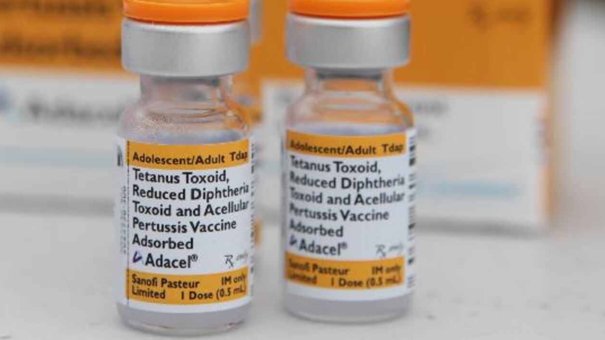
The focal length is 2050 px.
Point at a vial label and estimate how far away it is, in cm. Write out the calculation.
Location: (186, 225)
Edges: (184, 312), (186, 145)
Span in the image = sqrt((186 - 184)^2 + (312 - 145)^2) = 167 px
Actual span: about 1.8 cm
Distance from the camera = focal length * actual span / span in the image = 2050 * 1.8 / 167 = 22.1 cm
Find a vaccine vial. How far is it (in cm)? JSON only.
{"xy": [186, 164], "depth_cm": 21.6}
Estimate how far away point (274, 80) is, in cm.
27.1
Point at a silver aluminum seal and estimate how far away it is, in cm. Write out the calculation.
Location: (184, 49)
Edges: (121, 47), (247, 49)
Span in the image = sqrt((247 - 121)^2 + (49 - 47)^2) = 126 px
Actual span: about 1.3 cm
Distance from the camera = focal length * actual span / span in the image = 2050 * 1.3 / 126 = 21.2 cm
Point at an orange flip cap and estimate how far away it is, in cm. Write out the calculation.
Location: (186, 6)
Edges: (123, 4), (247, 7)
Span in the image = sqrt((247 - 123)^2 + (7 - 4)^2) = 124 px
Actual span: about 1.3 cm
Distance from the camera = focal length * actual span / span in the image = 2050 * 1.3 / 124 = 21.5 cm
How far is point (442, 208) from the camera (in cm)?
27.2
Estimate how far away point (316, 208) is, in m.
0.225
